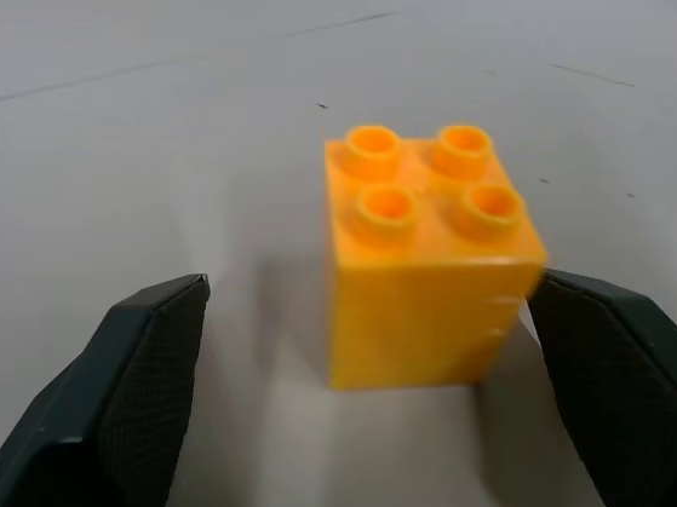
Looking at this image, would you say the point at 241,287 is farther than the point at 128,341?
Yes

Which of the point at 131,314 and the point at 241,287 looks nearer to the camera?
the point at 131,314

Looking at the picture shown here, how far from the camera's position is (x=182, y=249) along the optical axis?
0.366 ft

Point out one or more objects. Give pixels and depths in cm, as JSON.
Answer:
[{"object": "yellow cube", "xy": [428, 263], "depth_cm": 7.0}]

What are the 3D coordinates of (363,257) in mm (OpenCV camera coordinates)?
(4, 1, 70)

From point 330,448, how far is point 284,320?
28mm

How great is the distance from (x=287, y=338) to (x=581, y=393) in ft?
0.177

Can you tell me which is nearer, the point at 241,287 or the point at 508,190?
the point at 508,190

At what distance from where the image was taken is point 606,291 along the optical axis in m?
0.075

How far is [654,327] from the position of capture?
0.219ft

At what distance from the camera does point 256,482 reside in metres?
0.081

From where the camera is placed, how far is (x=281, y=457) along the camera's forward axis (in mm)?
83

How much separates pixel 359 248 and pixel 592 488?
5.8 centimetres

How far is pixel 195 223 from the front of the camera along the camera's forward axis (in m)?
0.117

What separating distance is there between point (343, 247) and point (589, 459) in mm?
51

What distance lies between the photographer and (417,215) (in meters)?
0.071

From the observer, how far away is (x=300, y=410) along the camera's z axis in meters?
0.089

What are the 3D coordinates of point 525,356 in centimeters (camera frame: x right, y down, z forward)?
(3.8, 2.1, 9.6)
